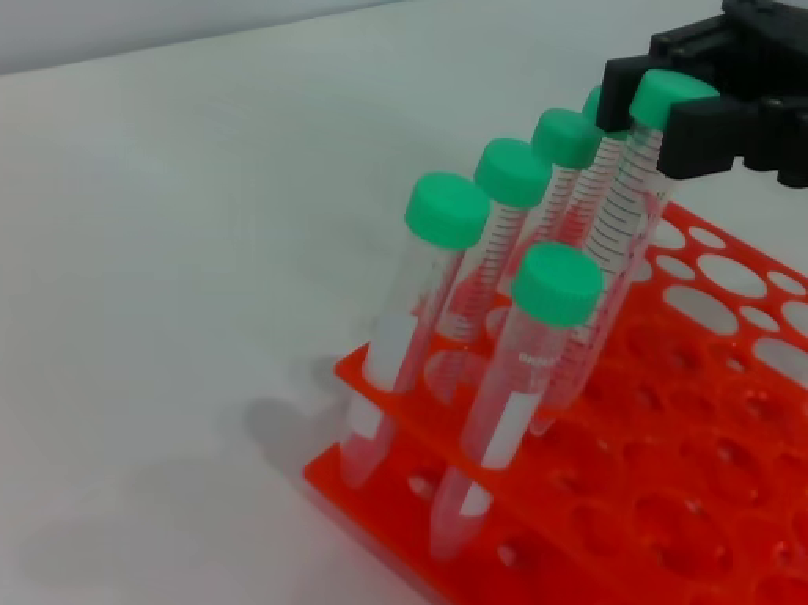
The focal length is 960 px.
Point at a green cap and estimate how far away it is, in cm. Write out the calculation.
Pixel: (557, 285)
Edges: (518, 270), (596, 301)
Apparent size = √((596 − 518)² + (301 − 270)²) = 84 px
Real size ≈ 1.9 cm
Distance from the camera = focal length × real size ÷ apparent size = 960 × 1.9 ÷ 84 = 21.7 cm
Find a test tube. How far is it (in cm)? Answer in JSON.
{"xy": [448, 208], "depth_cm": 23.2}
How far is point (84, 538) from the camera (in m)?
0.26
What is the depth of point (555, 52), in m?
0.66
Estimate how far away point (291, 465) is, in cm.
30.2
